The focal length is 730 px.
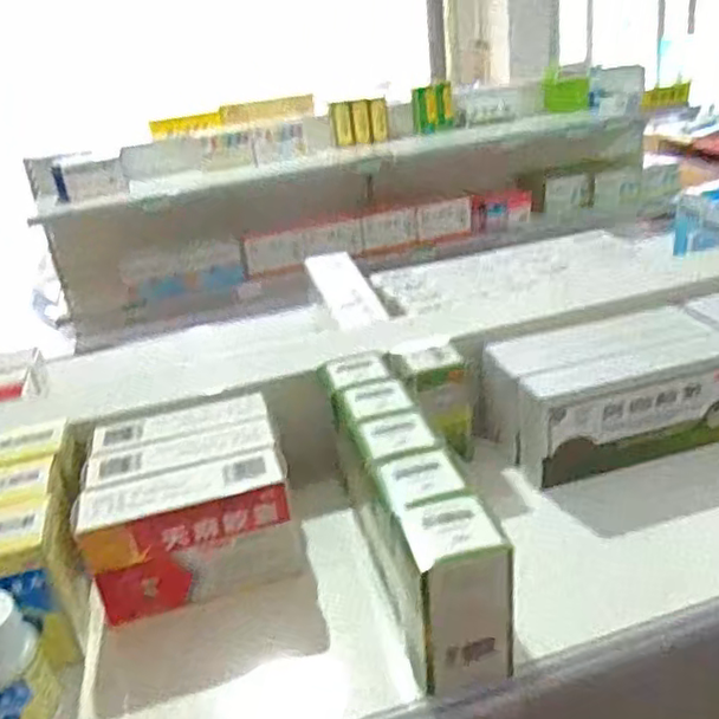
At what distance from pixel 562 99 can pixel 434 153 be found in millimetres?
450

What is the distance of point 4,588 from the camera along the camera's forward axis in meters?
0.409

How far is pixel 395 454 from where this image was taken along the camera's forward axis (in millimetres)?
456

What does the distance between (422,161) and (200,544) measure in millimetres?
1682

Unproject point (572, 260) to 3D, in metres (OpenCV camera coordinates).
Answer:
(0.215, -0.099, 0.736)

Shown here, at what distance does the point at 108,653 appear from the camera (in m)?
0.486

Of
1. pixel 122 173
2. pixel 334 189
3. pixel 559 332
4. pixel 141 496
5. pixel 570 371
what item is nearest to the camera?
pixel 141 496

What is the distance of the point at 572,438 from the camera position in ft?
1.765

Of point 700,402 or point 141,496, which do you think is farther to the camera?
point 700,402

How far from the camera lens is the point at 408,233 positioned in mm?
1839

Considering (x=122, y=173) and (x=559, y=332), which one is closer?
(x=559, y=332)

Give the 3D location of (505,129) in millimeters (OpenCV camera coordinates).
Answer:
(394, -621, 1975)

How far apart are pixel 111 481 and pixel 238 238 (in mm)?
1344

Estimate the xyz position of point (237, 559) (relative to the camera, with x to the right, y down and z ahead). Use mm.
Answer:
(-80, 131, 477)

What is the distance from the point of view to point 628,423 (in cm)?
54.6

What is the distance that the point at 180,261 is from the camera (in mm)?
1725

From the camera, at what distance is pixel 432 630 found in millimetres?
373

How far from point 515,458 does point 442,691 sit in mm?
226

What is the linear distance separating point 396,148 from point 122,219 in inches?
29.49

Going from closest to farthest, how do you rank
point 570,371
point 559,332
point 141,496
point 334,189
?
point 141,496 < point 570,371 < point 559,332 < point 334,189

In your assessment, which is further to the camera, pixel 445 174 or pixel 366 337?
pixel 445 174

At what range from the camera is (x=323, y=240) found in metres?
1.787

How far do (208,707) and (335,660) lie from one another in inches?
3.82
